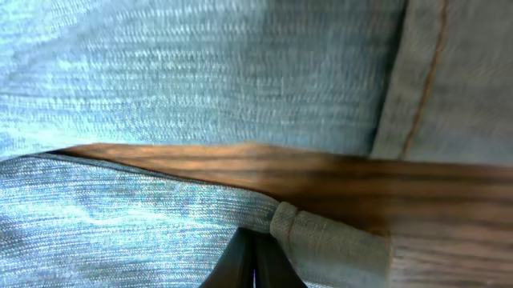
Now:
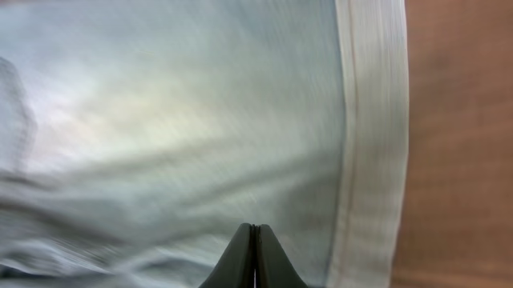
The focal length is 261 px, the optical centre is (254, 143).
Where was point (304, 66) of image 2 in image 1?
out of view
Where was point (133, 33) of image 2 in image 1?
out of view
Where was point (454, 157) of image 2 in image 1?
out of view
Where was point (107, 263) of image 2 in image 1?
out of view
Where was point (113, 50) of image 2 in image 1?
out of view
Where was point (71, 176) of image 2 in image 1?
out of view
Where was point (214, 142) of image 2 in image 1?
out of view
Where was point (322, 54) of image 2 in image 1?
out of view
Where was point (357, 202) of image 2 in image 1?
out of view
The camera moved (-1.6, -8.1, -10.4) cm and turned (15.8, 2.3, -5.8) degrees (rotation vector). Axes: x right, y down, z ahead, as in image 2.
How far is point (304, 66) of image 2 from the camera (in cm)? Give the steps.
Match in image 1: out of view, so can't triangulate
Depth by eye ≈ 16.8 cm
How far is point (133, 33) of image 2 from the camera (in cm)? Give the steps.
Match in image 1: out of view, so can't triangulate
Depth by eye ≈ 20.8 cm
